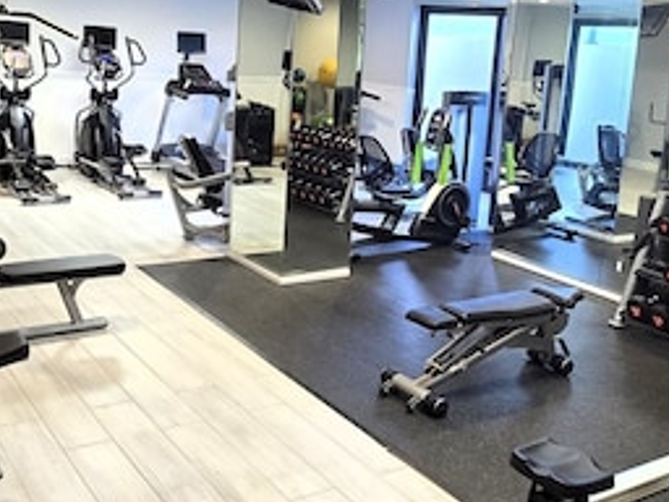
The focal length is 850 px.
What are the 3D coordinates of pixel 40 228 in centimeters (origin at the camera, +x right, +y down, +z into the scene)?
(-228, -19, 691)

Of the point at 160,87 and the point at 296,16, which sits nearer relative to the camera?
the point at 296,16

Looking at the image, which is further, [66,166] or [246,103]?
[66,166]

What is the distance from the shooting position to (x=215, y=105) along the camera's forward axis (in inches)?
414

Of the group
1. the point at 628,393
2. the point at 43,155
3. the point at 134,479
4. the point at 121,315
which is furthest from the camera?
the point at 43,155

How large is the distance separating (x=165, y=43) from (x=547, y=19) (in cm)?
512

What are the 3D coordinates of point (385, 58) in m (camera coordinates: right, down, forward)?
(0.65, -2.41, 10.49)

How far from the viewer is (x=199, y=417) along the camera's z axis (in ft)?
12.2

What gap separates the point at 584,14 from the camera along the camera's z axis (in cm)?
664

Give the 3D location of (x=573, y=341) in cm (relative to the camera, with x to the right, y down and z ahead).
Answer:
(142, 53, 493)

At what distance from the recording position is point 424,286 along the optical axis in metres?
5.91

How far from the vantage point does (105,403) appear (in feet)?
12.5

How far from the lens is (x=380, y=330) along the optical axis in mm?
4910

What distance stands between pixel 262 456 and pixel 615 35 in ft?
15.3

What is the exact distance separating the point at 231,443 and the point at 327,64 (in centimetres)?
342

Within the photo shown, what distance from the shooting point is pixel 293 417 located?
12.3 feet

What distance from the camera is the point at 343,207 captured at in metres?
6.59

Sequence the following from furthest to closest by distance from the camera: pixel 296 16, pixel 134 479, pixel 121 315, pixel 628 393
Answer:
pixel 296 16, pixel 121 315, pixel 628 393, pixel 134 479

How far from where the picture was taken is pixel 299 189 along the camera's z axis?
7.45 meters

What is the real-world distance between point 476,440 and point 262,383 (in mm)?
1073

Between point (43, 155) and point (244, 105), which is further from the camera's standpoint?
point (43, 155)

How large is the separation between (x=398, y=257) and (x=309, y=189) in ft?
3.58

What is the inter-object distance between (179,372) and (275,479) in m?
1.12
